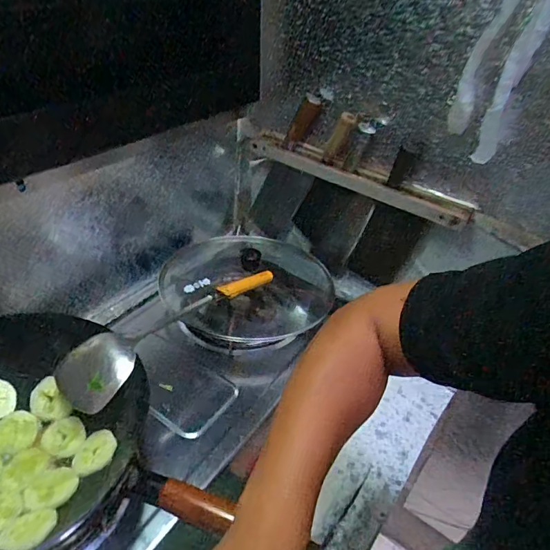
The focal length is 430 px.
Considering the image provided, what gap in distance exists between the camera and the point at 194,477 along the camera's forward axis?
0.56m

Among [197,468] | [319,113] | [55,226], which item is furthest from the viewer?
[319,113]

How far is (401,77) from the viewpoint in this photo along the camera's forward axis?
660 millimetres

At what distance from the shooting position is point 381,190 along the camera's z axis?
0.72 metres

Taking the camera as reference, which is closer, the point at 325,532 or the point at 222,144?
the point at 325,532

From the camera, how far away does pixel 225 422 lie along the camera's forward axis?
0.62m

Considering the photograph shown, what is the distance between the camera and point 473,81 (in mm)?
599

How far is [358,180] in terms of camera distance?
730 mm

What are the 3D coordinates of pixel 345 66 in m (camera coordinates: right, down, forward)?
(0.120, -0.352, 0.723)

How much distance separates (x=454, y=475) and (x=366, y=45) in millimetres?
942

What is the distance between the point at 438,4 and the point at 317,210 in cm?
38.6

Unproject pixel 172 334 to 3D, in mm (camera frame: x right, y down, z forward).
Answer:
(-171, 98, 713)

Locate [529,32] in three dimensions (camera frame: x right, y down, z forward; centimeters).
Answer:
(30.9, -29.5, 52.0)

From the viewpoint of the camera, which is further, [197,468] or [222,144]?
[222,144]

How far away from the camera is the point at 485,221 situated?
0.69 metres

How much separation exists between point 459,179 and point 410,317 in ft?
1.31

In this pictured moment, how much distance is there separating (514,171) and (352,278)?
0.37 meters

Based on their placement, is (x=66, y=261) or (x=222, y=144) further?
(x=222, y=144)

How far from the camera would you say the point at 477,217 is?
26.96 inches

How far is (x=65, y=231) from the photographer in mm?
713

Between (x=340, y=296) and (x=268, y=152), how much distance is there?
0.34m

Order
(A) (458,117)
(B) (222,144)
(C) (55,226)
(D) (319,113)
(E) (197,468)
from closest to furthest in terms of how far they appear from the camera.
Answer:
(E) (197,468) < (A) (458,117) < (C) (55,226) < (D) (319,113) < (B) (222,144)

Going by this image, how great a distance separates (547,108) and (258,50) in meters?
0.45
